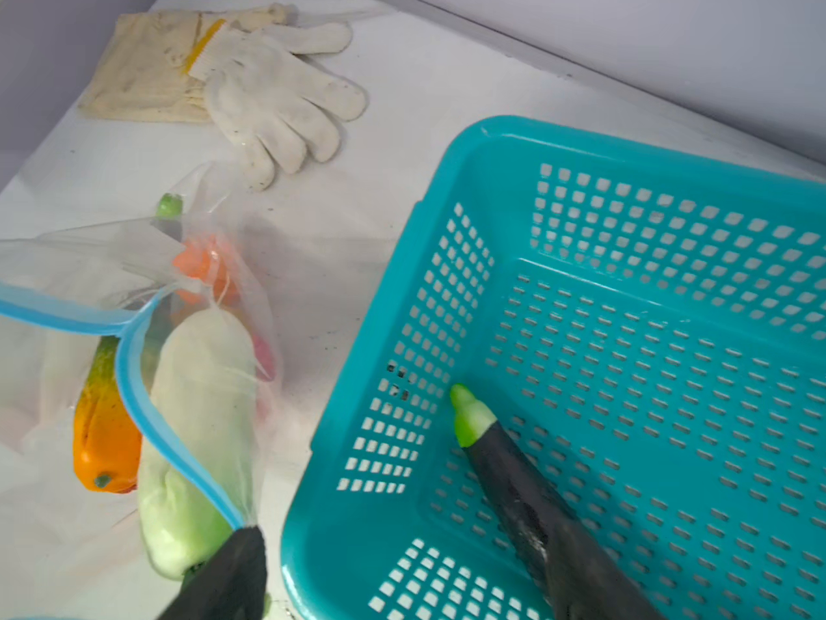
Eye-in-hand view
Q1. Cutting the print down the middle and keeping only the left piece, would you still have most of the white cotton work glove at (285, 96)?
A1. yes

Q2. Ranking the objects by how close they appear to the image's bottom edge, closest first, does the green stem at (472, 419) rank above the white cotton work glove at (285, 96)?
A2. yes

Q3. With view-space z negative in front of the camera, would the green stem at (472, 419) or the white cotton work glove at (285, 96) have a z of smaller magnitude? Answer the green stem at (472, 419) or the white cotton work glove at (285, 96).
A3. the green stem

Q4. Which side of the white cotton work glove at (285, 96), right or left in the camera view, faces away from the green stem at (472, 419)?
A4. left

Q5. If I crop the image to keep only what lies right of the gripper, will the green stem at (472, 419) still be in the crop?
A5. yes

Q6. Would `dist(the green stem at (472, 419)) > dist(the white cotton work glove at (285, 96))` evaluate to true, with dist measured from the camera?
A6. no

